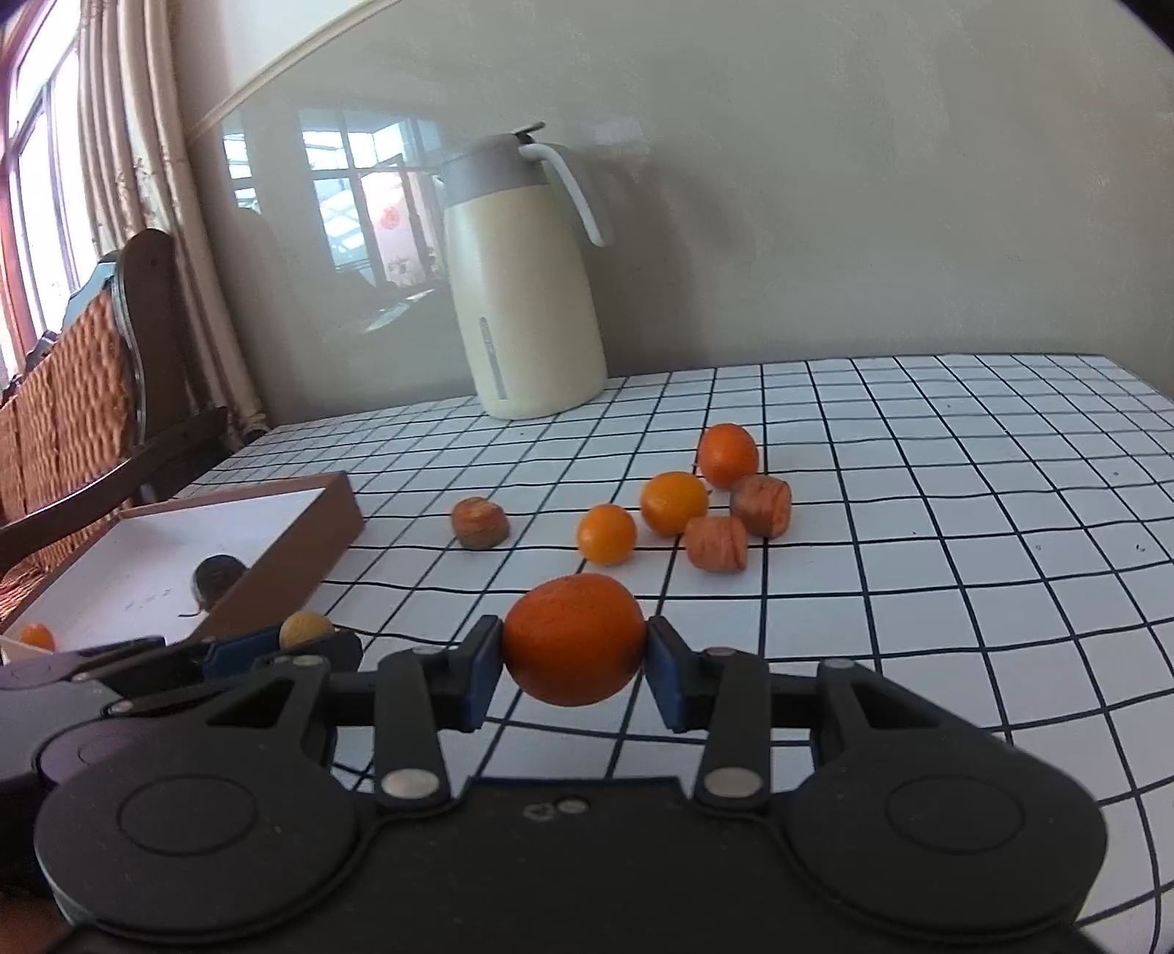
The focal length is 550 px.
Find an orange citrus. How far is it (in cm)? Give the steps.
Position in the image: (674, 498)
Edge pixels: (646, 522), (699, 479)
Size in pixels = √((699 - 646)² + (522 - 479)²) = 68 px
True size ≈ 3.6 cm
Distance from the camera = focal length · true size / size in pixels = 550 · 3.6 / 68 = 29.1 cm
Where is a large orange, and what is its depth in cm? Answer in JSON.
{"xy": [572, 643], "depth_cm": 12.2}
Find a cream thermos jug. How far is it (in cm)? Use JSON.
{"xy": [515, 263], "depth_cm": 45.3}
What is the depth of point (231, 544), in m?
0.41
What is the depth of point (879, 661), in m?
0.18
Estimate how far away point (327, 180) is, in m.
0.60
